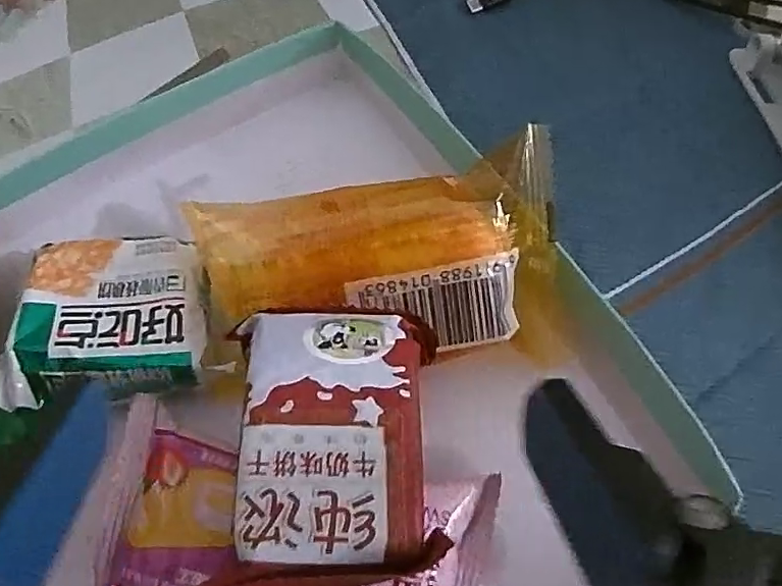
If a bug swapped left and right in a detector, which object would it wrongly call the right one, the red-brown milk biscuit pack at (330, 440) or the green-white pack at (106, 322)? The green-white pack.
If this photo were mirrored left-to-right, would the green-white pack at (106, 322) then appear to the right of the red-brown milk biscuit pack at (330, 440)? Yes.
